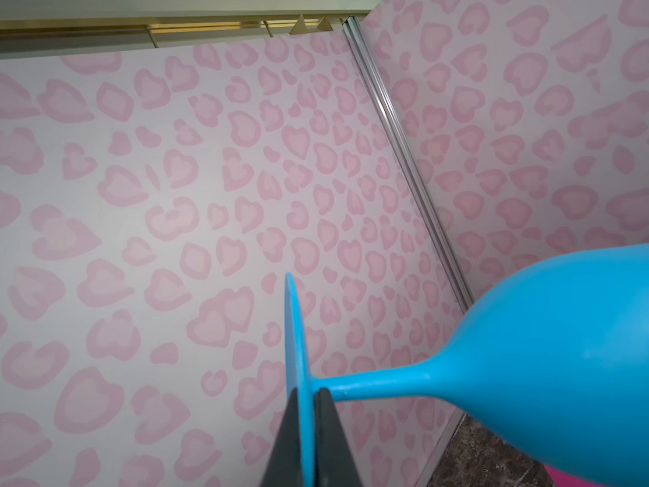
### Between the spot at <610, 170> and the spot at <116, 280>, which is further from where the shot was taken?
the spot at <610, 170>

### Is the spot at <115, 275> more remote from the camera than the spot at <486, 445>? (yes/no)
no

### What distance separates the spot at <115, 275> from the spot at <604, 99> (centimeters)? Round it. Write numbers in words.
eighty-six centimetres

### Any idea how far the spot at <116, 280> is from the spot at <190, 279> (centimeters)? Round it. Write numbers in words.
ten centimetres

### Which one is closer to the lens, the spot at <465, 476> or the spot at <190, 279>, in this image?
the spot at <190, 279>

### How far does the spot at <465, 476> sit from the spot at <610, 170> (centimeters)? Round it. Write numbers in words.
sixty-two centimetres

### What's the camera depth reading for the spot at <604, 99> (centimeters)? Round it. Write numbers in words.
fifty-five centimetres

